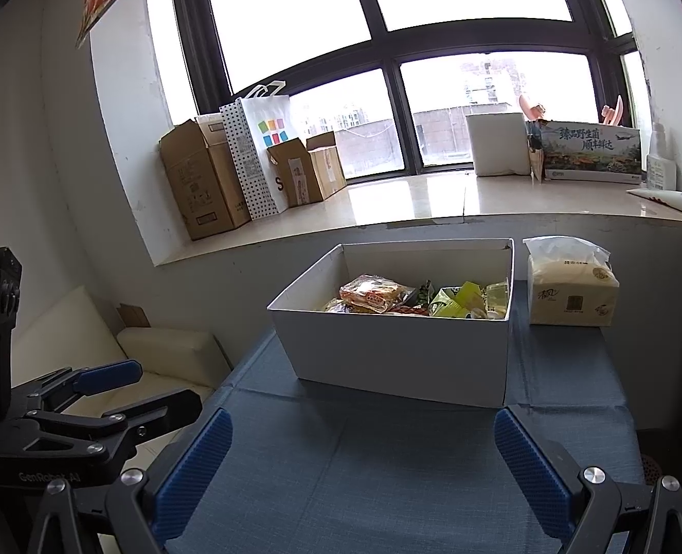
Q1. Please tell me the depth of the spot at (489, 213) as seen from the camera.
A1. 19.5 inches

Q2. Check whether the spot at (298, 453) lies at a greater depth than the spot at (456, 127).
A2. no

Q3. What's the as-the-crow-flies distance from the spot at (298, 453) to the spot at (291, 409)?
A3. 2.9 inches

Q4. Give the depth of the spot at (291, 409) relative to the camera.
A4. 15.1 inches

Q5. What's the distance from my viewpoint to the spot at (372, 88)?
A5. 38.1 inches

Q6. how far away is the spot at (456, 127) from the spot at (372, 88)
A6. 12.5 inches

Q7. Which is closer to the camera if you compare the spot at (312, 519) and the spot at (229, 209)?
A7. the spot at (312, 519)

